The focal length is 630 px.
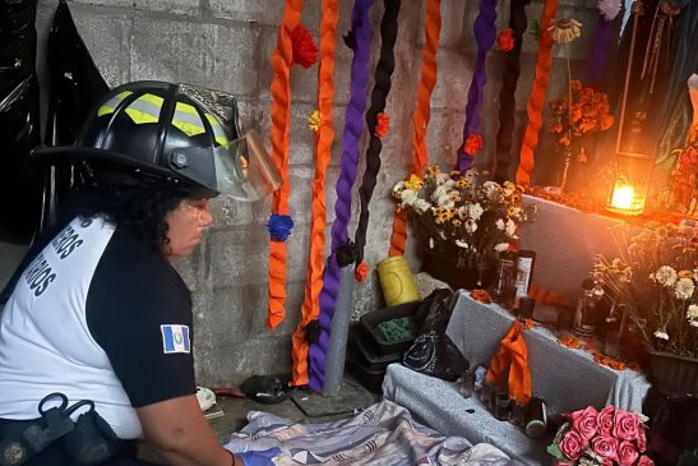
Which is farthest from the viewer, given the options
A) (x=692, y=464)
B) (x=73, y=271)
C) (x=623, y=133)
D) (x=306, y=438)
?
(x=623, y=133)

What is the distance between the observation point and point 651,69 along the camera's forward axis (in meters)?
3.26

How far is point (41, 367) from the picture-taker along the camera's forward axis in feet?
4.59

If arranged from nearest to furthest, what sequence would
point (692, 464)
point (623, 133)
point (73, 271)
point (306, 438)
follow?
point (73, 271)
point (692, 464)
point (306, 438)
point (623, 133)

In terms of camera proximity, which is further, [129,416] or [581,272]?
[581,272]

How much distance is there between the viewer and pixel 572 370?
2667 mm

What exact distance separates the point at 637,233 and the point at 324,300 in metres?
1.52

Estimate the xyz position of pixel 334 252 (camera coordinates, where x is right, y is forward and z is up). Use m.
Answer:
(-0.07, 3.20, -0.10)

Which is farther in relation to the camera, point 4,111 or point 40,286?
point 4,111

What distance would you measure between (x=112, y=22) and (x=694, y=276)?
8.11 feet

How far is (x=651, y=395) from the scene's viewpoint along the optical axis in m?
2.38

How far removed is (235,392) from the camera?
3308 millimetres

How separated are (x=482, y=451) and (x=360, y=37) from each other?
191cm

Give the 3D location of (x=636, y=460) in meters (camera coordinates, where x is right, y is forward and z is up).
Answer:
(1.04, 2.26, -0.82)

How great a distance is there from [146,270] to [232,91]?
1727mm

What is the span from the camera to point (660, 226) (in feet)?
8.43

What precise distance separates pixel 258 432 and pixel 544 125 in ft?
8.07

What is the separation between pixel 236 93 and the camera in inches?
116

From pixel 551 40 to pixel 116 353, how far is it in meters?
2.93

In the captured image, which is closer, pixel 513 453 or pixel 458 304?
pixel 513 453

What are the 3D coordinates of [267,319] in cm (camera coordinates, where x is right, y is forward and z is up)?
(-43, 338, -46)

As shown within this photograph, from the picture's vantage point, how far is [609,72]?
12.0 ft

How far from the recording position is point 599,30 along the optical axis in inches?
145
